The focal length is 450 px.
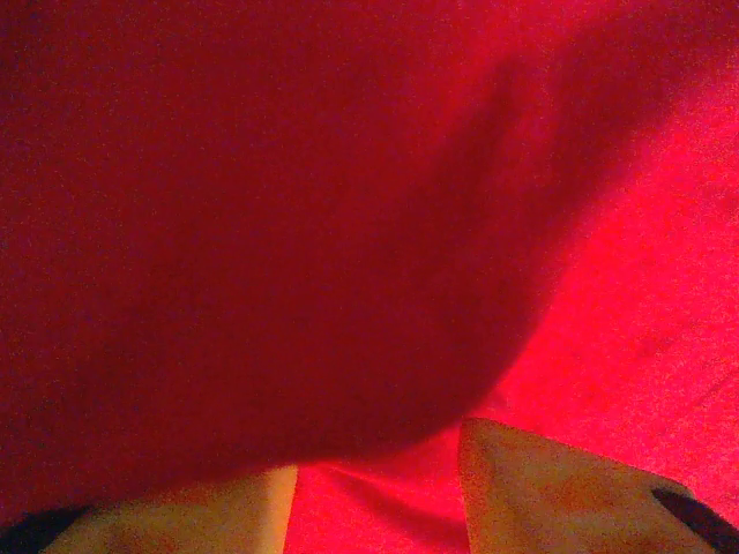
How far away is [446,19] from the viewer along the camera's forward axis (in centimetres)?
7.6

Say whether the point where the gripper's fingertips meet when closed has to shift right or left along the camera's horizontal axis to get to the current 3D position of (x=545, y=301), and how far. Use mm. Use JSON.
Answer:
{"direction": "right", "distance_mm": 39}

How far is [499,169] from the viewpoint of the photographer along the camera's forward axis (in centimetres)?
9.0

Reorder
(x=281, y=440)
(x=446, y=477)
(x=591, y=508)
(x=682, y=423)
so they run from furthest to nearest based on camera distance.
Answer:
(x=682, y=423), (x=446, y=477), (x=281, y=440), (x=591, y=508)

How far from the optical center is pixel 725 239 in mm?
115

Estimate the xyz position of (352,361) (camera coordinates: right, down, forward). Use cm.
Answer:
(-0.3, 1.7, 9.0)

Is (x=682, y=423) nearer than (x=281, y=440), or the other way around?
(x=281, y=440)

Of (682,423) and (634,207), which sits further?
(682,423)

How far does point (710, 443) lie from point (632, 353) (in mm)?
52

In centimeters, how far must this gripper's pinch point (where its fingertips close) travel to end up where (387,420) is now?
0.5

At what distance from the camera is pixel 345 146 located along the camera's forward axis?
0.078 meters

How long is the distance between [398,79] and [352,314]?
0.144 feet

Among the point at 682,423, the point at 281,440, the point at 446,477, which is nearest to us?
the point at 281,440

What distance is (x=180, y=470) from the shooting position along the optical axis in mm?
70

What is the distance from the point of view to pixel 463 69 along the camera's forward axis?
0.082 metres

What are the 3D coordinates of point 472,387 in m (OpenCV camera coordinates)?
(0.023, 0.025, 0.101)

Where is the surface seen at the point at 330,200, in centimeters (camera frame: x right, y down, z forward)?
(-0.7, -1.4, 8.0)

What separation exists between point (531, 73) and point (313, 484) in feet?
0.327

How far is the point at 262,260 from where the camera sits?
0.262 ft

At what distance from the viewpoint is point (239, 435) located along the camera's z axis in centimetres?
8.0

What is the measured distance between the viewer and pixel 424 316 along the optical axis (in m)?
0.093

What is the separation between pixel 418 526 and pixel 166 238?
96mm

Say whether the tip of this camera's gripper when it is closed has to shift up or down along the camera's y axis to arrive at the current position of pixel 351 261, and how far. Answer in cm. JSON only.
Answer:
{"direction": "up", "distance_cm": 3.7}

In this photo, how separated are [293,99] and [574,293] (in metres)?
0.080

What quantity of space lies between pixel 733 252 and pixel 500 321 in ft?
0.232

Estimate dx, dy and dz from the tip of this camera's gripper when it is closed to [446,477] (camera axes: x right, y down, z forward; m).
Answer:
(0.017, 0.013, 0.013)

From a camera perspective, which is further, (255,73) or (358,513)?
(358,513)
